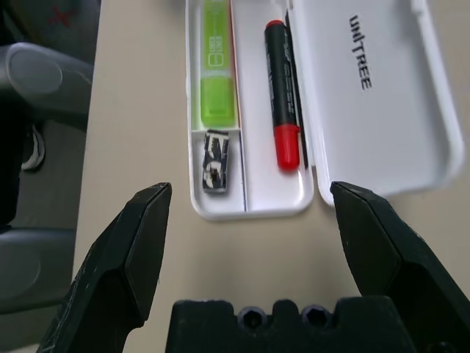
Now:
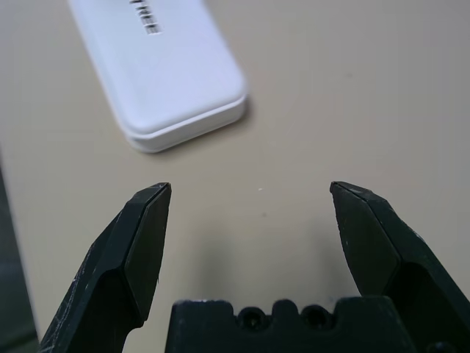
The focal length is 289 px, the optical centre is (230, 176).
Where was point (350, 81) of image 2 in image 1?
[428, 208]
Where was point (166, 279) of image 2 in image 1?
hidden
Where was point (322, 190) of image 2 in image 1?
hidden
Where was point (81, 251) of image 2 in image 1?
hidden
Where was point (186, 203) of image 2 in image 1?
[226, 279]
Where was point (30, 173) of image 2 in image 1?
[104, 203]
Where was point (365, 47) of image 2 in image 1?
[459, 175]
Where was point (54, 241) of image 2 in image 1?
hidden
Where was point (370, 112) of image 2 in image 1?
[437, 249]
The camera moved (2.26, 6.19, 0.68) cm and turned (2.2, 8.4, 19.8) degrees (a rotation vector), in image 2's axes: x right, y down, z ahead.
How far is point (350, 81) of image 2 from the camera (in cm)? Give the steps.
Same point in image 1: (428, 208)
Lens distortion: small
Corrected for the turn = (428, 208) rotated by (-2.2, -8.4, -19.8) degrees = (373, 159)
Disparity in y = 159 − 81 = 78 px
Pixels from centre = 159 − 176 = -17 px
Depth = (focal length × move down − pixels from centre × move ahead) / disparity = (289 × 6.19 − (-17) × 0.68) / 78 = (1788.91 − (-11.56)) / 78 = 1800.47 / 78 = 23.1 cm
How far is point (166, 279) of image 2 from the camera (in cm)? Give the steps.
Same point in image 1: hidden, so can't triangulate
Depth by eye ≈ 17.0 cm
